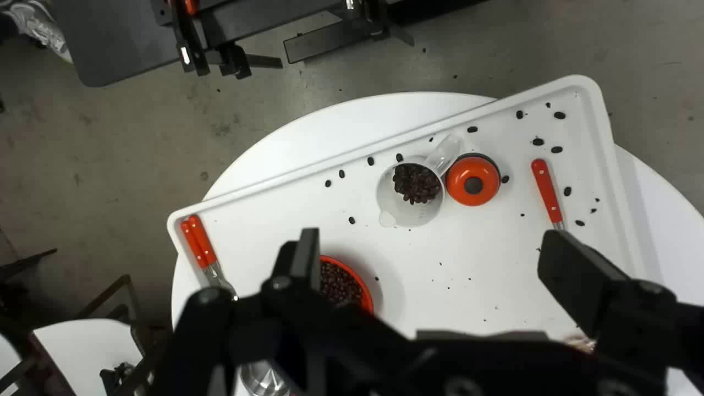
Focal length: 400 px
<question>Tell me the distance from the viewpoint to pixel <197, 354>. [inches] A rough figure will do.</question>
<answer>It's 3 inches away.</answer>
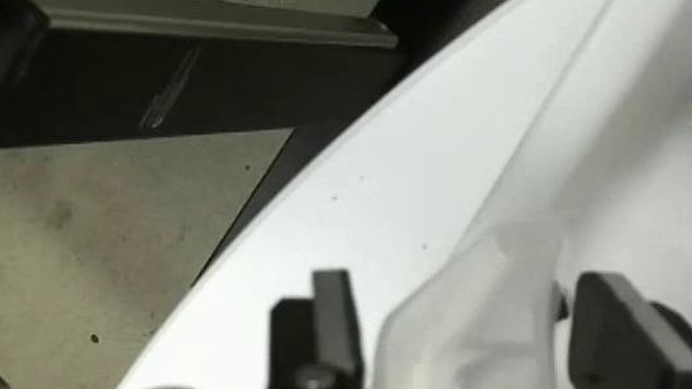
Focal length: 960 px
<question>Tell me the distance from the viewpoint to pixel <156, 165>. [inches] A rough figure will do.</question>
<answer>It's 43 inches away.</answer>
